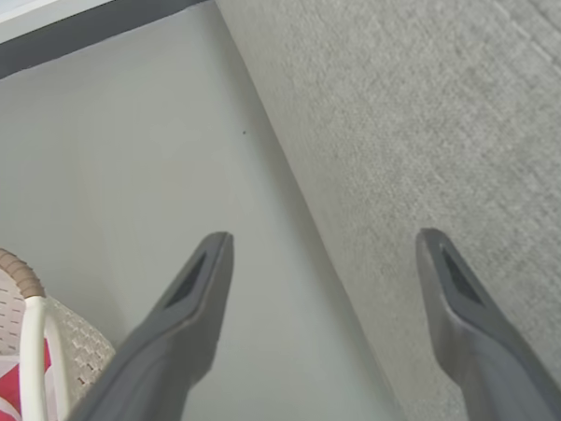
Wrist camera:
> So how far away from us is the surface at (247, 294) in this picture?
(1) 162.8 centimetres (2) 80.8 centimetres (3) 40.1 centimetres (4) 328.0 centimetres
(3)
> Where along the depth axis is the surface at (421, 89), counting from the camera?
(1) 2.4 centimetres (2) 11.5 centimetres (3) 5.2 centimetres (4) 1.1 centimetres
(2)
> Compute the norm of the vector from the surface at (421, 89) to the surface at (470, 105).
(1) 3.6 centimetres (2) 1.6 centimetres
(2)
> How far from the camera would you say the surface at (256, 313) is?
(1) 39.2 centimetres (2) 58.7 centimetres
(1)
